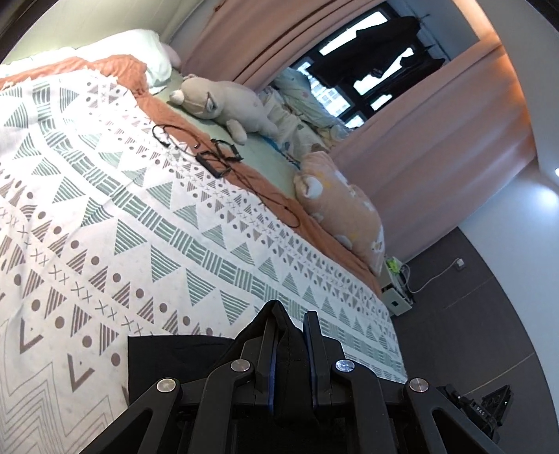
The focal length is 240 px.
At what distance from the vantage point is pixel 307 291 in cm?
67.3

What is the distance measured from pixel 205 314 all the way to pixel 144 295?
0.369ft

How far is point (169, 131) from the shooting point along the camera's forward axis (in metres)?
0.66

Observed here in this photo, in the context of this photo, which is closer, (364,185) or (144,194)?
(144,194)

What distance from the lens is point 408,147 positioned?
1.42 m

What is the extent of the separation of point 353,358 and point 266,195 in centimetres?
62.2

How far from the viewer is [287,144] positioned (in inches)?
58.78

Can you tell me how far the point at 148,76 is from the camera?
0.72m

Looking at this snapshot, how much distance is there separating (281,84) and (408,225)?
1429 mm

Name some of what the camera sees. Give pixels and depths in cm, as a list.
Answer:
- bedspread [92,226]: 31.2 cm

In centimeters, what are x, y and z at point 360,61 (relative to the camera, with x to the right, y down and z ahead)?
(56.6, -123.9, 140.0)

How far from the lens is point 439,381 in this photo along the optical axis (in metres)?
1.15

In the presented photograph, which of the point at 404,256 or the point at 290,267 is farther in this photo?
the point at 404,256

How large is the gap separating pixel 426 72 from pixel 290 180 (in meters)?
1.69

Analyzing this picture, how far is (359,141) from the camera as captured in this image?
1427mm

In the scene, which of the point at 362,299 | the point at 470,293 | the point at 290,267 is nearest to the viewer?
the point at 290,267

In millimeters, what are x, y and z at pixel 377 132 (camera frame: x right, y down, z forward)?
(605, -615, 1359)

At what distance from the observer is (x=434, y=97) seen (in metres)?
1.16
